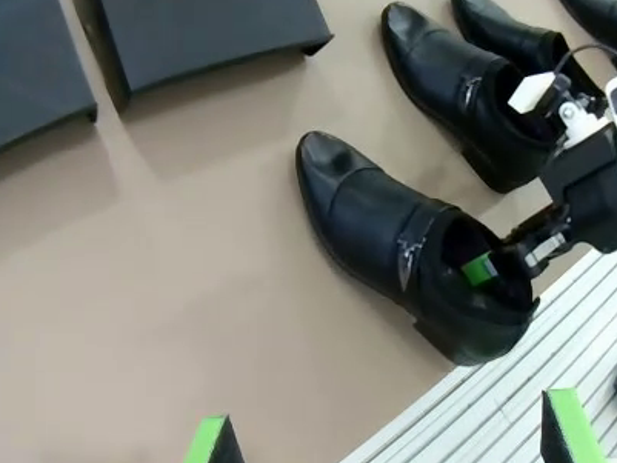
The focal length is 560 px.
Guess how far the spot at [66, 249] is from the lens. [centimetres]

The camera is 45.2cm from the spot at [66, 249].

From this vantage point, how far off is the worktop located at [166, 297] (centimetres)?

Close to 46.6cm.

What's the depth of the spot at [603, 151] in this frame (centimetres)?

Maybe 36.5cm.

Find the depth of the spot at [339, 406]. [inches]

Estimated at 18.7in.

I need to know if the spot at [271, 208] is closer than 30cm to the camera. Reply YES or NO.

NO

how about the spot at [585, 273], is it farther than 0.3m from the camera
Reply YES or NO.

YES

